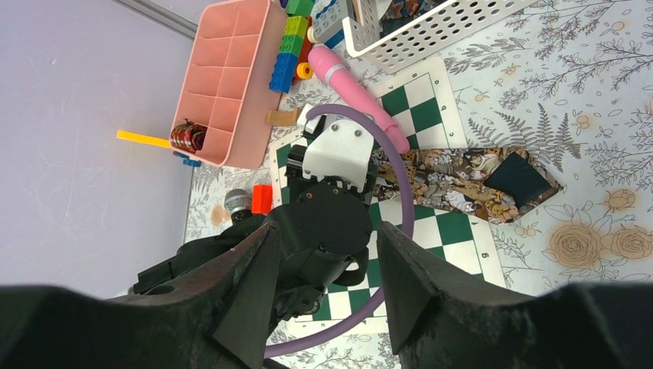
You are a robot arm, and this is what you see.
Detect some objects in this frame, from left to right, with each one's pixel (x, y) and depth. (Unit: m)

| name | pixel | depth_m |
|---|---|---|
| yellow plastic stick | [122, 134] | 0.695 |
| pink plastic organizer box | [225, 90] | 0.638 |
| wooden block | [275, 118] | 0.594 |
| blue toy block | [286, 65] | 0.552 |
| green toy block | [291, 44] | 0.551 |
| green toy block | [298, 25] | 0.550 |
| red toy block | [306, 48] | 0.572 |
| green white checkered board | [420, 98] | 0.439 |
| white plastic basket | [448, 23] | 0.377 |
| patterned fabric pouch | [450, 180] | 0.388 |

